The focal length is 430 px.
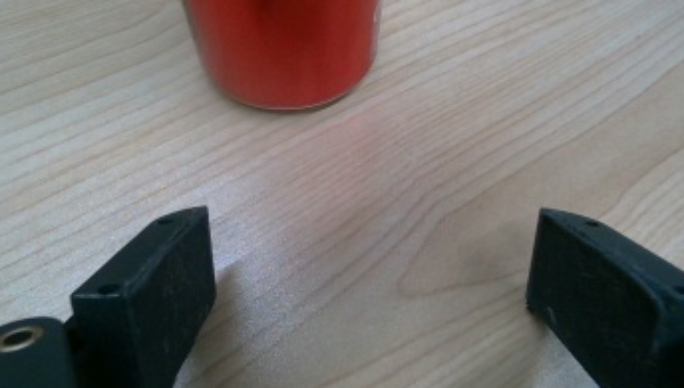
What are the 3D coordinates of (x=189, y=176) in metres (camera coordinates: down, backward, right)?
(-0.005, -0.119, -0.042)

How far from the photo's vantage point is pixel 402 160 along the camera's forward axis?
124 mm

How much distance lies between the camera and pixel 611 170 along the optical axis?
12.5 centimetres

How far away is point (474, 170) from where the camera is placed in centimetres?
12.3

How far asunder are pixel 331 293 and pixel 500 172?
59mm

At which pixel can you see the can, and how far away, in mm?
(283, 34), 109 mm

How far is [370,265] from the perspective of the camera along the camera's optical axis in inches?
4.23

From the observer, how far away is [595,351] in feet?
0.238

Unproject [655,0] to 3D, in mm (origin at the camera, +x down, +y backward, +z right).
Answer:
(-71, -164, 116)

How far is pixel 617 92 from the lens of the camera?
140 mm

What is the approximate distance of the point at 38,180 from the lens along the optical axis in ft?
0.384

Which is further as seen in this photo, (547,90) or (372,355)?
(547,90)

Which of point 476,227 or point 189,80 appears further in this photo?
point 189,80

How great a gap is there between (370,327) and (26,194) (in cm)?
9.9

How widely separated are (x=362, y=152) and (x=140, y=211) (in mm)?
63

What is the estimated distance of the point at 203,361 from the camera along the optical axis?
0.094 metres

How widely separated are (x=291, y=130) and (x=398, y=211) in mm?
40

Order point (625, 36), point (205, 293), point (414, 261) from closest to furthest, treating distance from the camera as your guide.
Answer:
1. point (205, 293)
2. point (414, 261)
3. point (625, 36)
